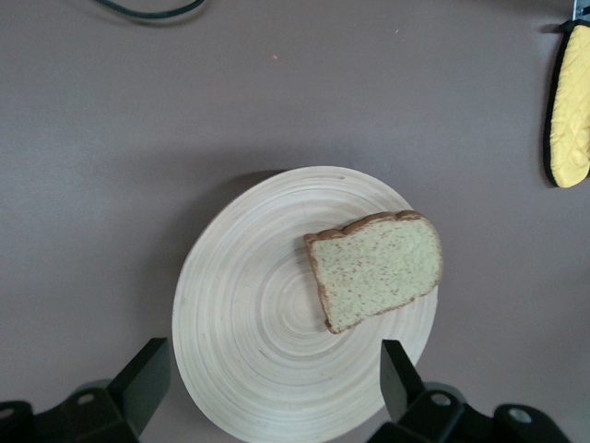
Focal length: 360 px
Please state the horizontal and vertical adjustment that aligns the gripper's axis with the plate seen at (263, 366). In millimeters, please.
Left: 27 mm; down: 107 mm
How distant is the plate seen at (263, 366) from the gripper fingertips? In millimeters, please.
Approx. 236 mm
